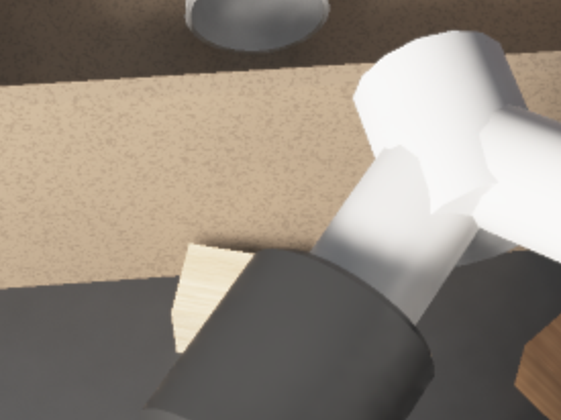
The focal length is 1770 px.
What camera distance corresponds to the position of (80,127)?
2.558 ft

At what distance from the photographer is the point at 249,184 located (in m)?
0.834

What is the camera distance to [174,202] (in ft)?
2.771

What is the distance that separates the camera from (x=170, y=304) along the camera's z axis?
90.3 cm

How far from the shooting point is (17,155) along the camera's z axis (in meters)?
0.797

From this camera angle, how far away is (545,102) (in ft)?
2.590
